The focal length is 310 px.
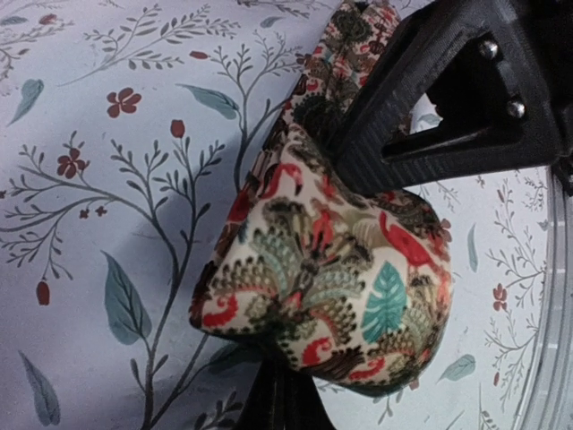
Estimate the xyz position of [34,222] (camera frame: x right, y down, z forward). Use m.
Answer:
(-0.091, 0.004, 0.086)

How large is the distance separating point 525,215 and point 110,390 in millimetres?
283

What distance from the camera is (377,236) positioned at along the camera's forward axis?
0.07 metres

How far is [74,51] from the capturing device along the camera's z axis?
11.6 centimetres

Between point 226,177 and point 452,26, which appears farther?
point 226,177

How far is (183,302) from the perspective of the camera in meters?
0.10

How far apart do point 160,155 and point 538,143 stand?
139 millimetres

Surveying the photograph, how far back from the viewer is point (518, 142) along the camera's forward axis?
3.11 inches

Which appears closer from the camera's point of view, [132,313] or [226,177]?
[132,313]

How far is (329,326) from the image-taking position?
0.06 m

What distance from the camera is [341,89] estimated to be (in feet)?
0.51

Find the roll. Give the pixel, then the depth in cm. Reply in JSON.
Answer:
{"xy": [331, 287], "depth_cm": 6.1}

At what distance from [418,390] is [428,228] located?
82mm

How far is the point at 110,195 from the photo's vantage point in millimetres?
100

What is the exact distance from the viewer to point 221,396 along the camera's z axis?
88 millimetres

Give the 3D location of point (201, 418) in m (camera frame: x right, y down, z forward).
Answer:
(-0.027, 0.068, 0.082)

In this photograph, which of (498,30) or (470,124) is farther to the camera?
(470,124)

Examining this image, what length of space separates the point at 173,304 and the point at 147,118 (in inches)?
3.00
